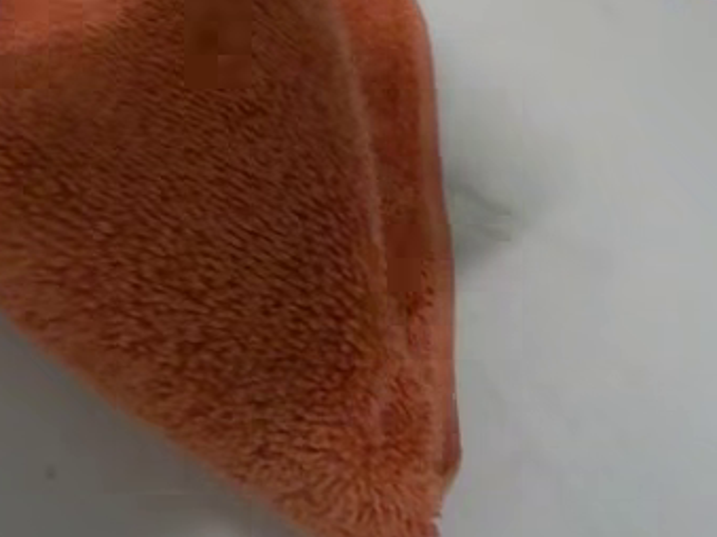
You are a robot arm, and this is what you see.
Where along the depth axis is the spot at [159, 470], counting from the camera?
165 millimetres, roughly.
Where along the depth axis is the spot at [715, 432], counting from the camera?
255 millimetres, roughly.
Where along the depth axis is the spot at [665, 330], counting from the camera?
265 millimetres, roughly.
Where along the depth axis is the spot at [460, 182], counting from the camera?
249 millimetres, roughly.
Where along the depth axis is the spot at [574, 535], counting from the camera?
210 millimetres, roughly.
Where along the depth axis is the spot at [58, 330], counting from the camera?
162 millimetres, roughly.
